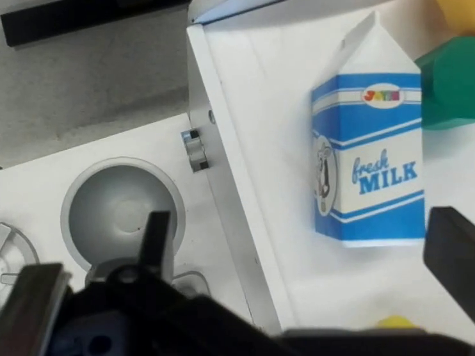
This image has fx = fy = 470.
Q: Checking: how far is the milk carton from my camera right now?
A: Around 8.1 inches
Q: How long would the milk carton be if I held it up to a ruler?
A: Around 4.1 inches
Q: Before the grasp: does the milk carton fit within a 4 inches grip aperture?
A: Yep
